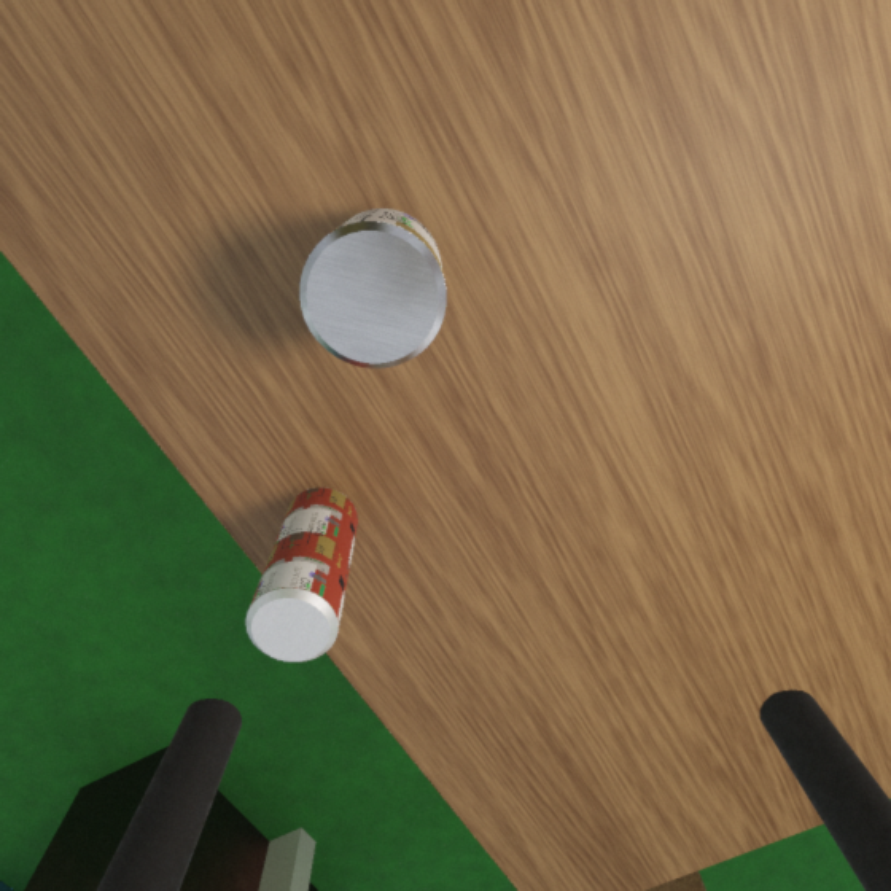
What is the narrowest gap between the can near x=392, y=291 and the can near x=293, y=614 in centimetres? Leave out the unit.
12.8

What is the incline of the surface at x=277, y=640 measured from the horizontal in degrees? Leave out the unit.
0

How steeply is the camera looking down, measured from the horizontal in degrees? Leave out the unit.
67

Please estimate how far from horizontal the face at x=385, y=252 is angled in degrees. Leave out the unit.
0

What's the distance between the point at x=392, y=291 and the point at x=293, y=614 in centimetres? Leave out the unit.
18.8

